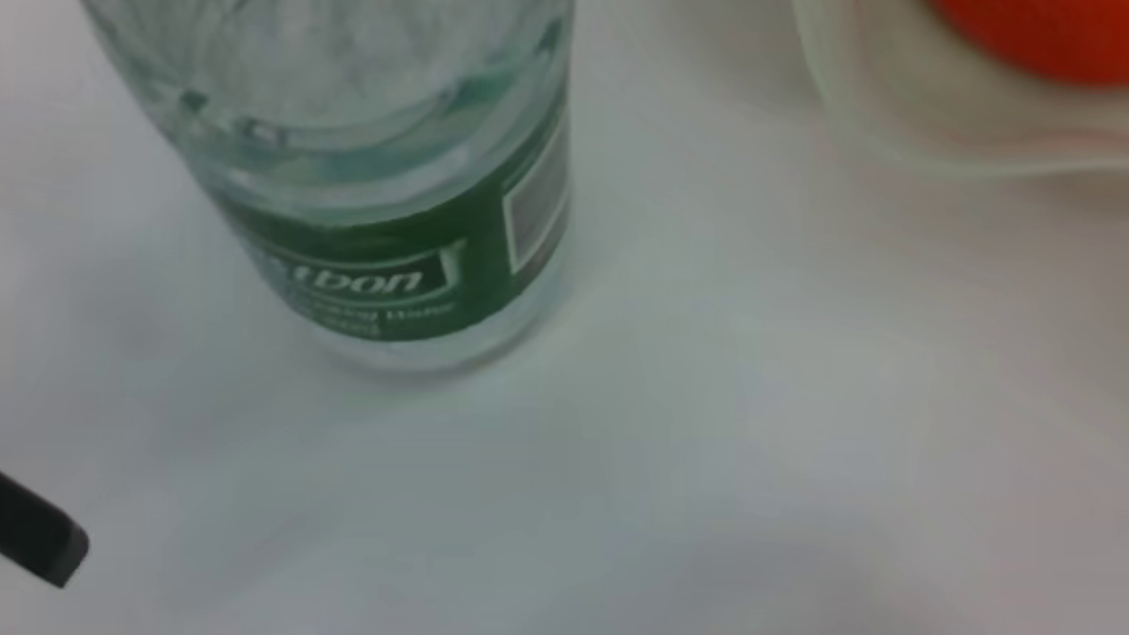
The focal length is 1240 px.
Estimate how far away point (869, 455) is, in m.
0.229
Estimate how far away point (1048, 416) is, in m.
0.229
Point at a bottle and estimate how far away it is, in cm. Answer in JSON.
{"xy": [371, 142], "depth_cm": 14.4}
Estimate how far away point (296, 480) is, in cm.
23.4
